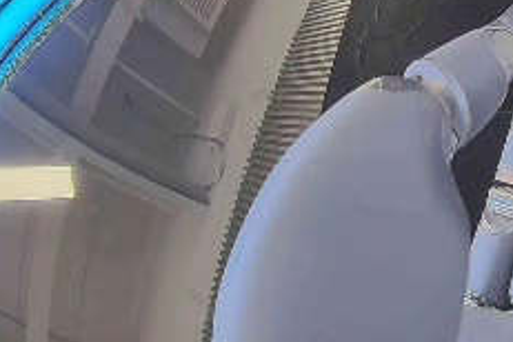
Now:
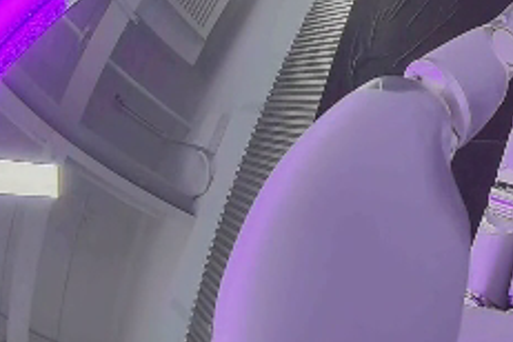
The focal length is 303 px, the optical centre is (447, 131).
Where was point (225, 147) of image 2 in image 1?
[235, 136]
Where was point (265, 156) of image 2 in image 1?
[275, 142]
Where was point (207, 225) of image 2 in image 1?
[221, 214]
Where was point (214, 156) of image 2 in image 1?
[225, 145]
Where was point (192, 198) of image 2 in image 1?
[205, 188]
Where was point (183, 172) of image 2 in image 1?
[195, 163]
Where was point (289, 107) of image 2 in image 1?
[298, 92]
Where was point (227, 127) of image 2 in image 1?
[237, 116]
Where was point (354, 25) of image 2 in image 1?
[358, 6]
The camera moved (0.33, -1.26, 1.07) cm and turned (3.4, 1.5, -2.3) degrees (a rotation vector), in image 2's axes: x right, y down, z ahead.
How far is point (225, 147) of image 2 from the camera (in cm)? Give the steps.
Match in image 1: (235, 136)
Lens distortion: too large to triangulate
Depth by eye ≈ 125.7 cm
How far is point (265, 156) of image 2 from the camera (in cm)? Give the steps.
Match in image 1: (275, 142)
Lens distortion: too large to triangulate
Depth by eye ≈ 116.2 cm
